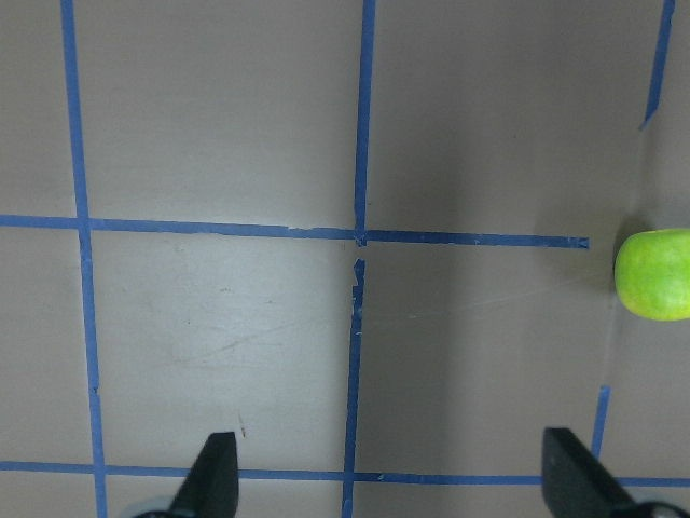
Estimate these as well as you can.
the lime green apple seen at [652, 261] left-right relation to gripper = Right.
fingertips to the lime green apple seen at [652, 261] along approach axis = 254 millimetres.
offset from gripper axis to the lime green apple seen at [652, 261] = 234 millimetres right / 29 millimetres up.
